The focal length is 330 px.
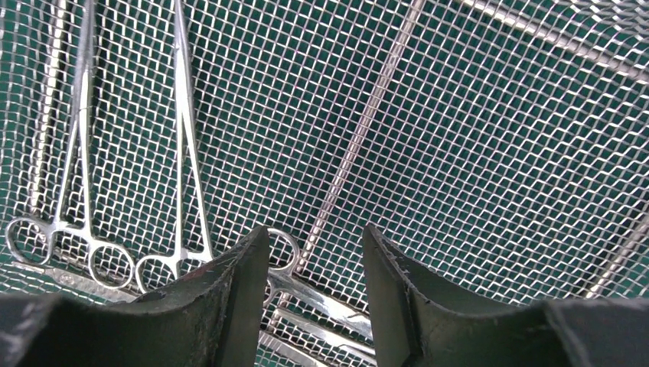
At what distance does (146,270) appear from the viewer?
19.2 cm

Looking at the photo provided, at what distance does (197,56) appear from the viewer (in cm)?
15.9

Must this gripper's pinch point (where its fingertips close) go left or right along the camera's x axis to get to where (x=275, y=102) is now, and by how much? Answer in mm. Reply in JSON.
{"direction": "left", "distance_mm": 20}

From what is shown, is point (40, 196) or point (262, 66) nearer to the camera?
point (262, 66)

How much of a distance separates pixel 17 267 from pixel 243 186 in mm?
147

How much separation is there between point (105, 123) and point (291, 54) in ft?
0.342

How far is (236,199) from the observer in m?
0.180

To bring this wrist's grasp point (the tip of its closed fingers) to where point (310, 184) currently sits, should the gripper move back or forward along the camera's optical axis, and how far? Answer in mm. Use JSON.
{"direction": "forward", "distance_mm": 24}

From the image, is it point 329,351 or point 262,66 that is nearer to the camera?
point 262,66

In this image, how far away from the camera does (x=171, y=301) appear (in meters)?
0.066

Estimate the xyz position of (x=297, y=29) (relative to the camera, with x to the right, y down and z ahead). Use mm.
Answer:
(-13, -73, 154)

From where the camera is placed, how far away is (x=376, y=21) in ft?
0.492

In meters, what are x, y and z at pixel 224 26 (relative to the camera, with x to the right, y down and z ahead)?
(-0.047, -0.075, 0.155)

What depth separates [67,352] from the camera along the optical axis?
0.033 metres

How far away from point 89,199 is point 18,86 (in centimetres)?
6.7

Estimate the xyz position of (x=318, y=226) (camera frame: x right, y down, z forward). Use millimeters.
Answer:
(-3, 22, 179)

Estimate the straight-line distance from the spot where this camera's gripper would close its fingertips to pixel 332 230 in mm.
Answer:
31

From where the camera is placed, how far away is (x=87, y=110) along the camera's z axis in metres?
0.166

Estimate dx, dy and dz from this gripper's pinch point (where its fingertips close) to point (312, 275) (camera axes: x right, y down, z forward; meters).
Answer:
(-0.003, 0.031, 0.040)

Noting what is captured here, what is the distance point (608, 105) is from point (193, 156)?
7.83 inches

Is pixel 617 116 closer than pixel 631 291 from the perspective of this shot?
Yes

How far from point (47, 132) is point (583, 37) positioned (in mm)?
269

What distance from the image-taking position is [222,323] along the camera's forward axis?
0.071 metres

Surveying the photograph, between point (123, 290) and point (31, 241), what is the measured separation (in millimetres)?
61

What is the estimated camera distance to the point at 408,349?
0.066 metres
